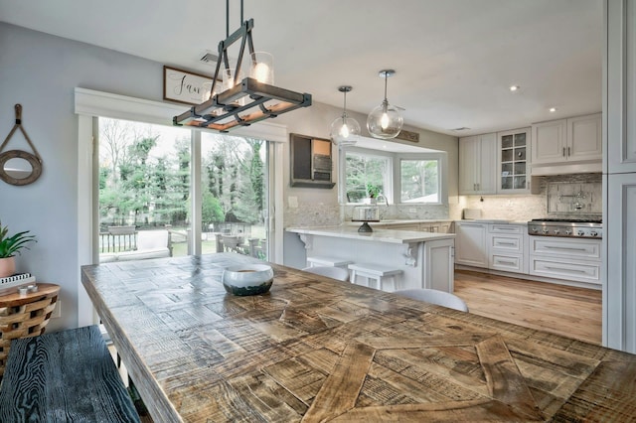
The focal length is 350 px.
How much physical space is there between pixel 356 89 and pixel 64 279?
3155mm

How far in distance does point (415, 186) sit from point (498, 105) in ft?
7.05

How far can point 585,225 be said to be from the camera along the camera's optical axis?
181 inches

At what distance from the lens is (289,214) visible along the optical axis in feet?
13.0

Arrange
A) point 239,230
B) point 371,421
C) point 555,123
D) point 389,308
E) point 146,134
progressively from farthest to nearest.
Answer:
1. point 555,123
2. point 239,230
3. point 146,134
4. point 389,308
5. point 371,421

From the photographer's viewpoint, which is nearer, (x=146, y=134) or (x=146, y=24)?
(x=146, y=24)

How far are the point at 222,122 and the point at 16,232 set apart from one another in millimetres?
1619

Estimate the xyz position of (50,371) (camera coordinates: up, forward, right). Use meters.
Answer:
(-0.65, 1.42, -1.09)

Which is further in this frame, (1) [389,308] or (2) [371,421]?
(1) [389,308]

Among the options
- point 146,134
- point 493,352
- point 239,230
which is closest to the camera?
point 493,352

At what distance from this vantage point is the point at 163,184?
316 cm

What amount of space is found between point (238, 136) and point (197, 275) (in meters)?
2.06

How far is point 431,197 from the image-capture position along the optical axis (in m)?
6.28

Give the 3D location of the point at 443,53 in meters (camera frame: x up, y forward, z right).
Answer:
(1.28, 2.83, 1.02)

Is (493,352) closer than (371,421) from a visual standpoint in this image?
No

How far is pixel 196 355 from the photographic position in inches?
34.4

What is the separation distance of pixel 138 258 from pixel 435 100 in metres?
3.58

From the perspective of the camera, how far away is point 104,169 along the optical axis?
2.86 m

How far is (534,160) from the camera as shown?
5.31 meters

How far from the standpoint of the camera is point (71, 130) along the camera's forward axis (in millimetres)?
2645

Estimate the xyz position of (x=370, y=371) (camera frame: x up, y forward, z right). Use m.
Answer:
(-0.36, 0.78, 0.12)

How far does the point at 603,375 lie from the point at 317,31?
2464mm

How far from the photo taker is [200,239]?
3.32 m
